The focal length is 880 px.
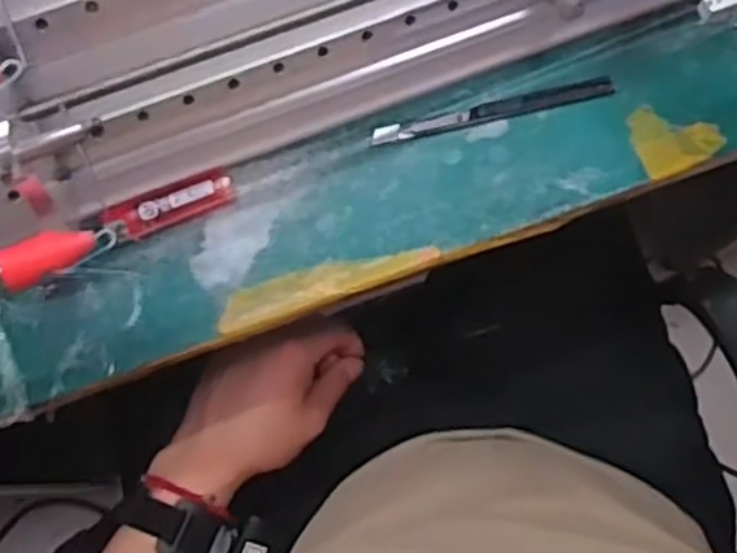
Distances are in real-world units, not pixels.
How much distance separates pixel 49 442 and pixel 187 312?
601 millimetres

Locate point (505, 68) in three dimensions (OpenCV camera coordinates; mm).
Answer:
(85, -129, 547)

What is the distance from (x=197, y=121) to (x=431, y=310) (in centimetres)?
33.4

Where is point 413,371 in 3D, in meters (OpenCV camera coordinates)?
(0.039, 0.082, 0.763)

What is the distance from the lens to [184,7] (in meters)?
0.441

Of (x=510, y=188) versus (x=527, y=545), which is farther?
(x=510, y=188)

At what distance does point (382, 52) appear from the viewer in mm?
492

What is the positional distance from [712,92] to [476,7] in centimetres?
16.7

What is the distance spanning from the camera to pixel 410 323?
2.516ft

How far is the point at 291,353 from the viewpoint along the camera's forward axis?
58.4 centimetres

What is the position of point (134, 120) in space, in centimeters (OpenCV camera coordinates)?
(-12.2, -8.1, 46.4)

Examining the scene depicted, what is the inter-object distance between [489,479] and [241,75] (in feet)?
0.857

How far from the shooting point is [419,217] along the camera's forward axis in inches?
20.55

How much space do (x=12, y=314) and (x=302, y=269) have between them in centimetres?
17.0

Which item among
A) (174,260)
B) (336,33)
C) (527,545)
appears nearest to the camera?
(527,545)

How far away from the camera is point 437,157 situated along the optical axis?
532 mm

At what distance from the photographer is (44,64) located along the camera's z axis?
1.428ft

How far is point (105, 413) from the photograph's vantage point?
1050mm

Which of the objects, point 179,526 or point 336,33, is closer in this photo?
point 336,33

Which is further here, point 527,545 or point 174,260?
point 174,260

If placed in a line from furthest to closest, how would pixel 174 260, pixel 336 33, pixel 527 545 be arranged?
pixel 174 260 > pixel 336 33 > pixel 527 545

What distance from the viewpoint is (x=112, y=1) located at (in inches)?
16.97
